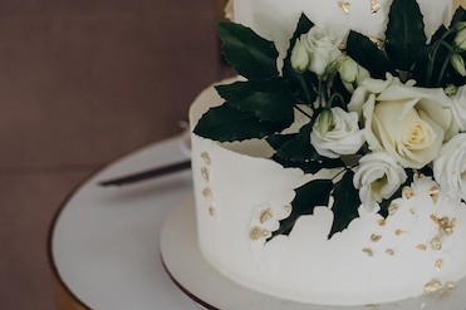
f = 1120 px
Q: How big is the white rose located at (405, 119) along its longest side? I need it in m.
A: 0.065
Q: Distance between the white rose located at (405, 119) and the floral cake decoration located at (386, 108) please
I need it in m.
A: 0.015
